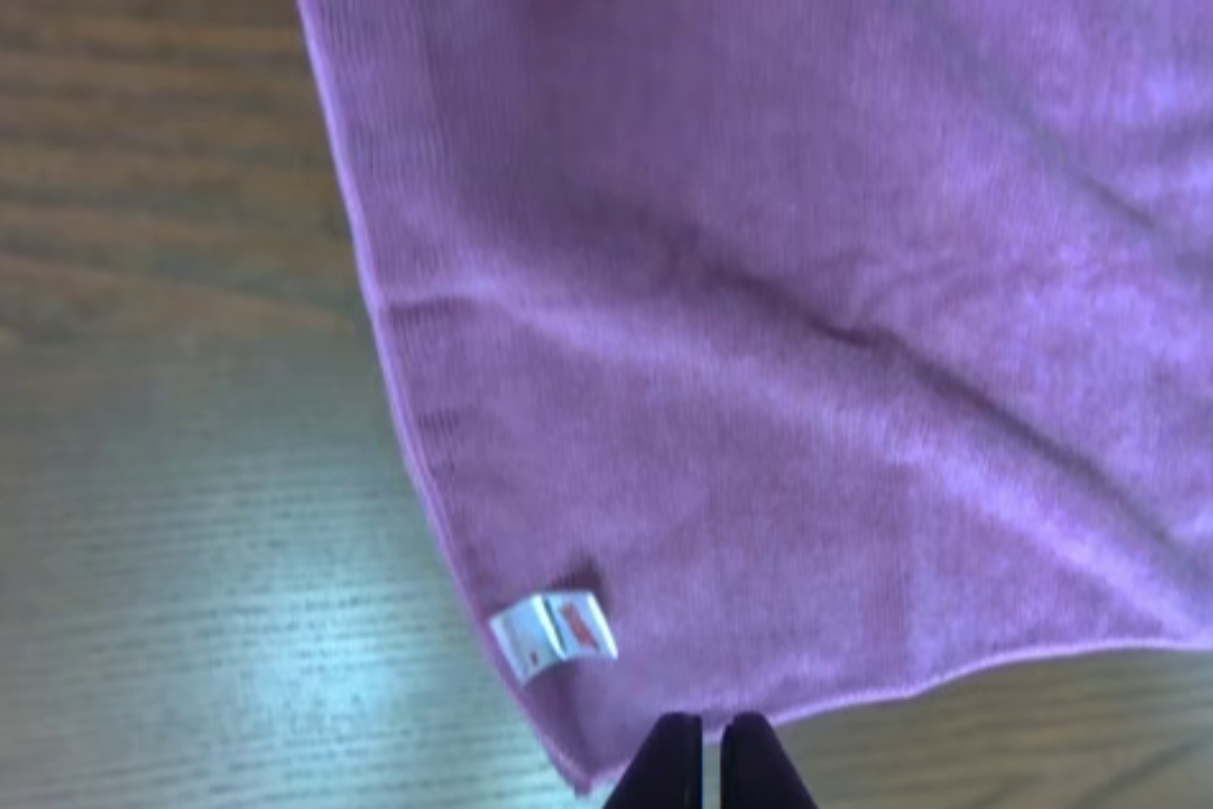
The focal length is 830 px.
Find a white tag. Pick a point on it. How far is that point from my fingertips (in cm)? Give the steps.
Where the fingertips would meet: at (697, 754), depth ≈ 9.5 cm
White tag: at (550, 629), depth ≈ 23.9 cm
Ahead = object depth − fingertip depth = 23.9 − 9.5 = 14.4 cm
Right of the fingertips ≈ -4.4 cm
Down from the fingertips ≈ 1.5 cm
Distance = √(ahead² + right² + down²) = √(14.4² + (-4.4)² + 1.5²) = 15.1 cm
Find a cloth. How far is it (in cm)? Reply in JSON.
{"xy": [838, 269], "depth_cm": 23.9}
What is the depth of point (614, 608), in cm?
24.5
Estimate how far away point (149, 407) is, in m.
0.202
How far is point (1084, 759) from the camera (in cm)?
31.2
